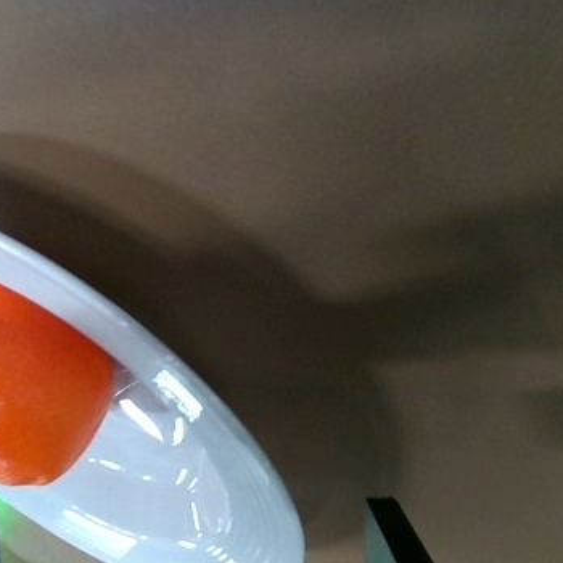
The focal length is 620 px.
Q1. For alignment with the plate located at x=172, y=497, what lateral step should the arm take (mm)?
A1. 10mm to the left

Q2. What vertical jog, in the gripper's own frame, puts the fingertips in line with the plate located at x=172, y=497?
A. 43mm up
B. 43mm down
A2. B

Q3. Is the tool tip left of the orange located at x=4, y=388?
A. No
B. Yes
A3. A

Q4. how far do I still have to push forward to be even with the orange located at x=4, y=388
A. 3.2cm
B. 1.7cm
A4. A

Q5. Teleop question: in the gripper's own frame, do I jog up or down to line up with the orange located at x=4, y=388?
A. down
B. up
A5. B

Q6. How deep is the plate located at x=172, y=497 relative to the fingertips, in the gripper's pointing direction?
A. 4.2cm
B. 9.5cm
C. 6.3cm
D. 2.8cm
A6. B

